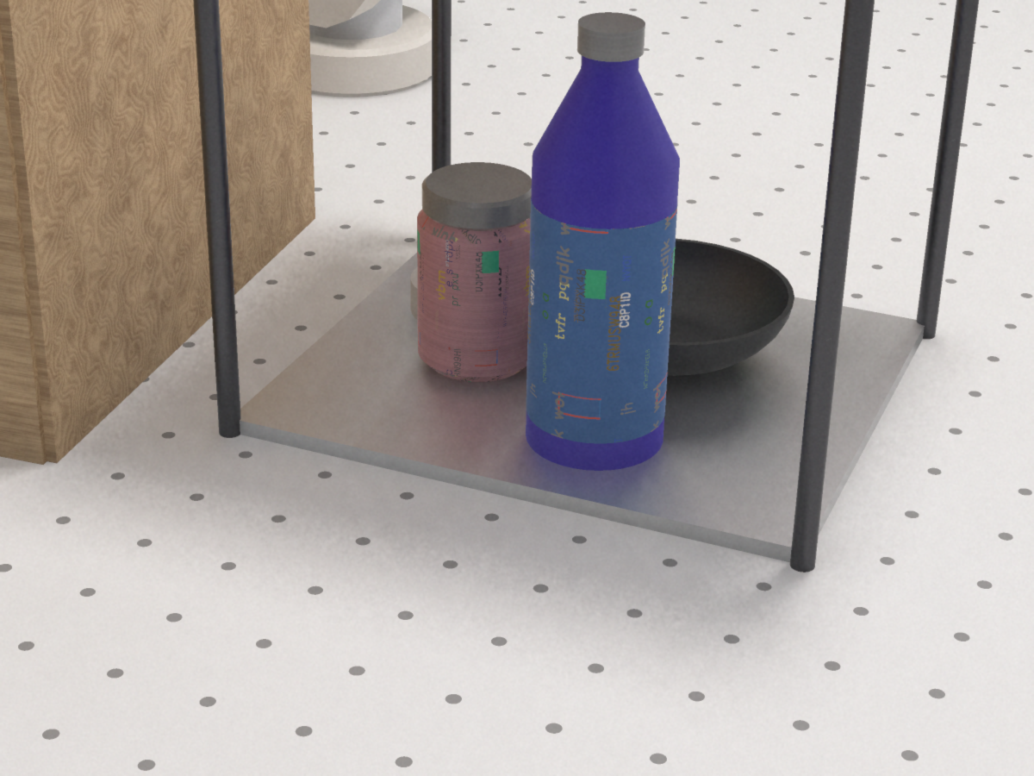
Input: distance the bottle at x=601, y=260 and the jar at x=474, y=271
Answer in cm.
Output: Around 11.0 centimeters.
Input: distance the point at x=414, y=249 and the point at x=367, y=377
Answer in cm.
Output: Around 18.0 centimeters.
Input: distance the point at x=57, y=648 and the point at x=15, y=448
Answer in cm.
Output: Around 16.4 centimeters.
